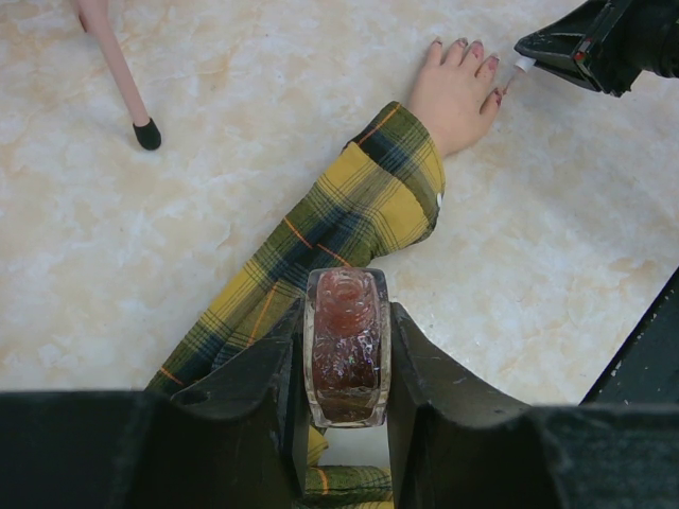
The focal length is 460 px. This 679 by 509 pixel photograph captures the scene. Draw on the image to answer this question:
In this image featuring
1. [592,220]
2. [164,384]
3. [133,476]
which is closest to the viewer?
[133,476]

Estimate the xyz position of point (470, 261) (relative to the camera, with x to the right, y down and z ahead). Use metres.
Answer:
(0.119, 0.006, 0.415)

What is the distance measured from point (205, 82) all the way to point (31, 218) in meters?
0.197

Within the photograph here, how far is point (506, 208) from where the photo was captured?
44.0 centimetres

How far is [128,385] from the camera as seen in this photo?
0.341 metres

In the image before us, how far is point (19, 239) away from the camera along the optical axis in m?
0.368

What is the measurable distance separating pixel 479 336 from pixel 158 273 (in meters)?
0.273

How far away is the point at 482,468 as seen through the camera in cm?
4.5

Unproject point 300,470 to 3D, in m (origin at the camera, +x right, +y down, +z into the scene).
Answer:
(-0.009, 0.050, 0.107)

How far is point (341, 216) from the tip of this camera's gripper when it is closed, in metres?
0.216

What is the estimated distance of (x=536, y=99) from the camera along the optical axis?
0.495 meters

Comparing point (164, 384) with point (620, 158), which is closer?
point (164, 384)

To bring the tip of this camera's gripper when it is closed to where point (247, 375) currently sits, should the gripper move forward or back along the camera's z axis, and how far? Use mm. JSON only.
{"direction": "back", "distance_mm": 63}

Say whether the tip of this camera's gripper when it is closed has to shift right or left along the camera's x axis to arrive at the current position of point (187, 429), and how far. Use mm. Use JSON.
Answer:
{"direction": "left", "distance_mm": 17}

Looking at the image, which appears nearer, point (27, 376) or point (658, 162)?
point (27, 376)

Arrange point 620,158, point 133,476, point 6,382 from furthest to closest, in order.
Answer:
point 620,158, point 6,382, point 133,476

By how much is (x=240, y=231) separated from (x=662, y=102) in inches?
19.80

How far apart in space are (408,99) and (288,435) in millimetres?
405

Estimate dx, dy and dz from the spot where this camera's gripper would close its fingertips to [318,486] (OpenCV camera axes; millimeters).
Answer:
(-14, 110, 106)

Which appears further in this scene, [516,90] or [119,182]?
[516,90]

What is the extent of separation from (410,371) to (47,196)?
1.307 ft

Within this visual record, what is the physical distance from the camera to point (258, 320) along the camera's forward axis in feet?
1.060

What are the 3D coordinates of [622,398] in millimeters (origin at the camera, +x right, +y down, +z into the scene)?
(243, 124, 386)

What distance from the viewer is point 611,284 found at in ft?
1.398

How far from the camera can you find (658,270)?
1.440ft

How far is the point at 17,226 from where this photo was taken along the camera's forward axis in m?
0.372
